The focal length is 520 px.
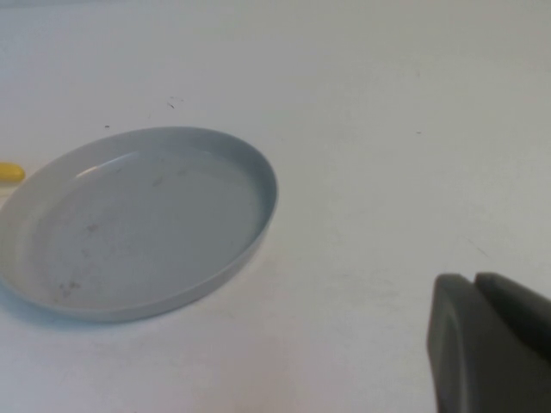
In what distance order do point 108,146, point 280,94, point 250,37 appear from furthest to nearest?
point 250,37 → point 280,94 → point 108,146

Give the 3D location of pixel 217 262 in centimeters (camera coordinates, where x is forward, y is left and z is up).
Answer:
(32.6, 3.5, -2.8)

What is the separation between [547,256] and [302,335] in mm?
154

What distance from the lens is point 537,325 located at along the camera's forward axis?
3.63 inches

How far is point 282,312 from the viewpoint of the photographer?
29.7 centimetres

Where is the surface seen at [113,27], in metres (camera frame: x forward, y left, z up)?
(0.696, 0.212, 0.251)

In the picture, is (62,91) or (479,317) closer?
(479,317)

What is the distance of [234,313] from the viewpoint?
29.9 centimetres

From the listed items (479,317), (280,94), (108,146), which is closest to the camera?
(479,317)

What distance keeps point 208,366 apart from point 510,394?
0.219 m

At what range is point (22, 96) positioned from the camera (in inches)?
21.91

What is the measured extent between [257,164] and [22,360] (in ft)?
0.651

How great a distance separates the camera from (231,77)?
54.3cm

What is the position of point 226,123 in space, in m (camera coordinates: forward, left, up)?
(0.470, 0.042, 0.085)

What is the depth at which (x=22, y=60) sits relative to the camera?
2.091 ft

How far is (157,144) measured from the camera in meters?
0.426

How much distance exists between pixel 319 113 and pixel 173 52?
0.236 meters

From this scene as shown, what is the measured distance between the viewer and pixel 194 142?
1.386 ft

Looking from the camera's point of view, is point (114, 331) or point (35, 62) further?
point (35, 62)

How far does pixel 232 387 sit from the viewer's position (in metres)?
0.263

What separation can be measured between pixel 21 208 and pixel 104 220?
58 mm

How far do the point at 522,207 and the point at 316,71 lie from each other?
26.4 cm
